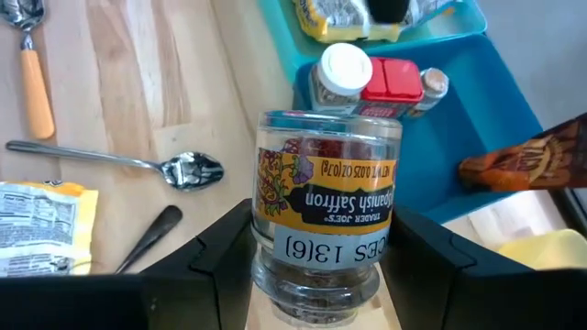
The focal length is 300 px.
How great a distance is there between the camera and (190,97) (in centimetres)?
33.0

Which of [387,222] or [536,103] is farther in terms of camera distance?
[536,103]

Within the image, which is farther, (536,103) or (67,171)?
(536,103)

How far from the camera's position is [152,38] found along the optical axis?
0.343 meters

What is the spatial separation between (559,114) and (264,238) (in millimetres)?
2133

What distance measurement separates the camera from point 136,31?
342 millimetres

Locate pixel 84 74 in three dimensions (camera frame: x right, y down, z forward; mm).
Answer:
(-220, -94, 314)

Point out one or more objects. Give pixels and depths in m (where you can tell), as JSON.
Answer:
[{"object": "white-capped bottle", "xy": [344, 68], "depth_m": 0.245}, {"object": "small glass jar", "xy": [326, 187]}]

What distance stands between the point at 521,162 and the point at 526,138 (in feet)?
0.186

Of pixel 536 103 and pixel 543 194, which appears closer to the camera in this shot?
pixel 543 194

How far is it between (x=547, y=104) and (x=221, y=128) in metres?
1.981

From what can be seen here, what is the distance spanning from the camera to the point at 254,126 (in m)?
0.333

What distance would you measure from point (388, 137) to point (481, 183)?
309 mm

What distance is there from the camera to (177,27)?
354mm

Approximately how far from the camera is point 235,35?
366mm

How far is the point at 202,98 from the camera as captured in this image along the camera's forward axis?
332mm

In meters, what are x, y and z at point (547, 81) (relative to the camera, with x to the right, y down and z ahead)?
(1.442, -0.463, 1.670)

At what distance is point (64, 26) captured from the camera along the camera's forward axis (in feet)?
1.074
